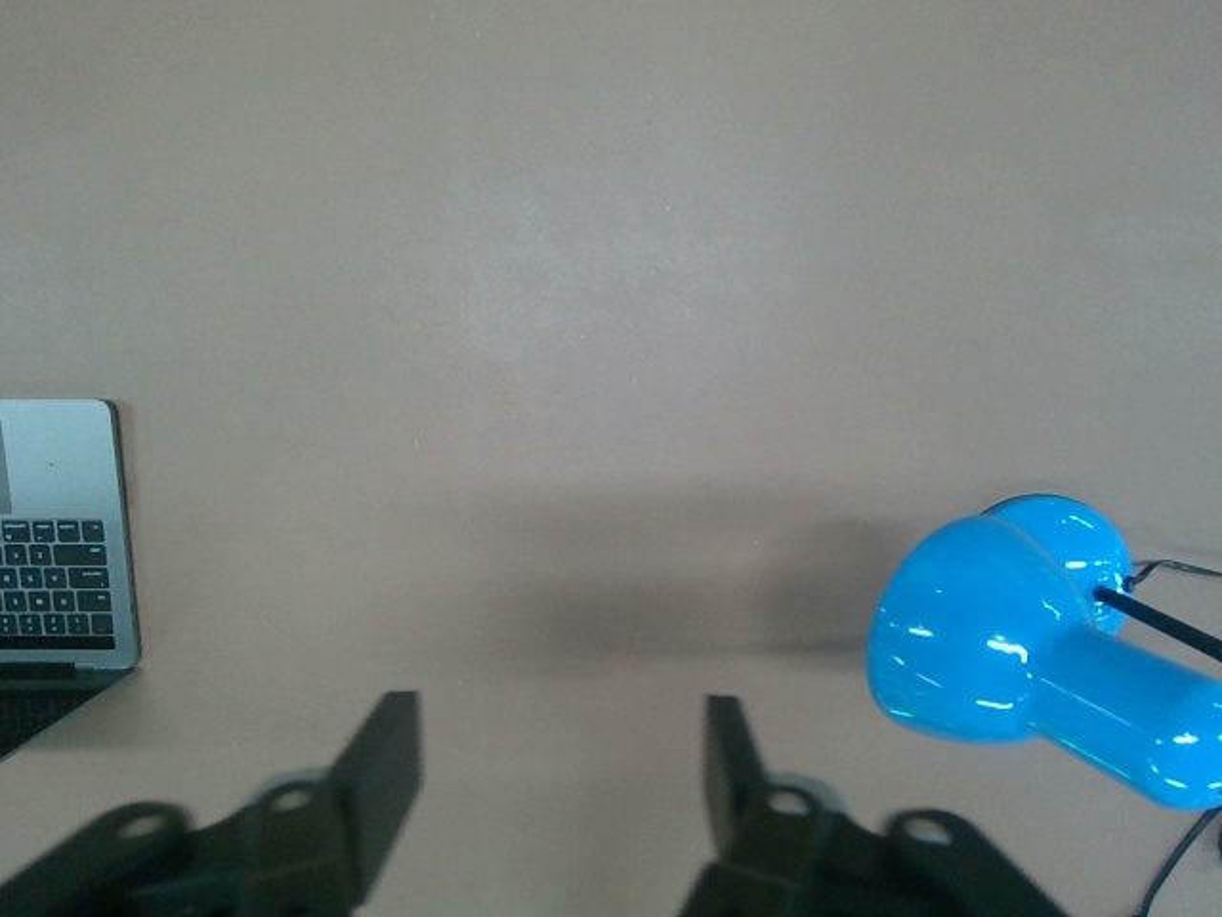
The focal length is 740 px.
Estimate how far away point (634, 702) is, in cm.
58.0
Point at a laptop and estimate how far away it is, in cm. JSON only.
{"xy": [69, 635], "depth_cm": 57.0}
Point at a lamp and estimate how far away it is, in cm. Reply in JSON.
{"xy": [995, 644], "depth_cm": 32.2}
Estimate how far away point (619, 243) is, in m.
0.533
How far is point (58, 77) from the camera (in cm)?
52.2
